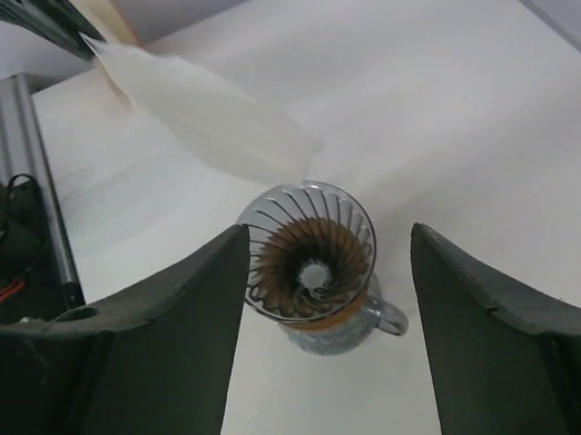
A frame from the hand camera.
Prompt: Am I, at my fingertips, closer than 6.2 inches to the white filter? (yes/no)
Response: Yes.

